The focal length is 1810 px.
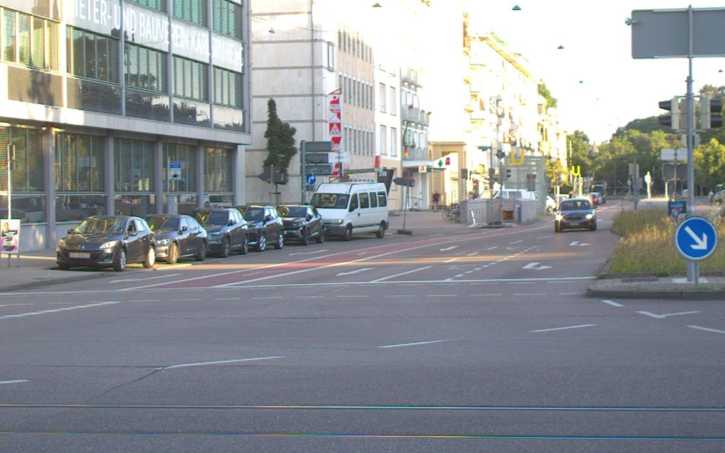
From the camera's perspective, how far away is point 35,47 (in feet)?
189

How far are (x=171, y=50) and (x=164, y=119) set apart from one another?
12.6 ft

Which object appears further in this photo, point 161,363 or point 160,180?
point 160,180

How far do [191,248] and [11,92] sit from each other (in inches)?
295

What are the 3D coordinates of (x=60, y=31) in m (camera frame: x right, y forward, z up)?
(-10.08, 59.99, 6.47)

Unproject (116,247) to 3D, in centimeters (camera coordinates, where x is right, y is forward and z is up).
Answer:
(-652, 4767, -55)

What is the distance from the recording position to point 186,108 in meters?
74.8

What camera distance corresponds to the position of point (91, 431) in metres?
11.6

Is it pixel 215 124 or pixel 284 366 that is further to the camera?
pixel 215 124

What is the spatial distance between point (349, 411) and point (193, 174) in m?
62.8

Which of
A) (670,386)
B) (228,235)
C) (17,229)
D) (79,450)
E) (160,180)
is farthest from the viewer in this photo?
(160,180)

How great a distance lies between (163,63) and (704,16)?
43514mm

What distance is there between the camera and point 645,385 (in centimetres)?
1384

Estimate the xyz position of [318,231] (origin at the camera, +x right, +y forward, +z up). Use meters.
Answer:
(-1.70, 70.10, -0.19)

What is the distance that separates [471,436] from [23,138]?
159 ft

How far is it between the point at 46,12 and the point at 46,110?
342cm

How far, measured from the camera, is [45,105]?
188ft

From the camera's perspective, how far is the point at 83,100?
6158 centimetres

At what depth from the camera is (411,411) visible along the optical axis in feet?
41.0

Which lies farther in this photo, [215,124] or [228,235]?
[215,124]

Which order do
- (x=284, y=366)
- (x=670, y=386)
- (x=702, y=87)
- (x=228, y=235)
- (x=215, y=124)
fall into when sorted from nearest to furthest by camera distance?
(x=670, y=386)
(x=284, y=366)
(x=702, y=87)
(x=228, y=235)
(x=215, y=124)

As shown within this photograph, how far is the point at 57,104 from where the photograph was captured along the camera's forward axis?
58.5 metres

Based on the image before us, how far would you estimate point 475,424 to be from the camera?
11.6 metres
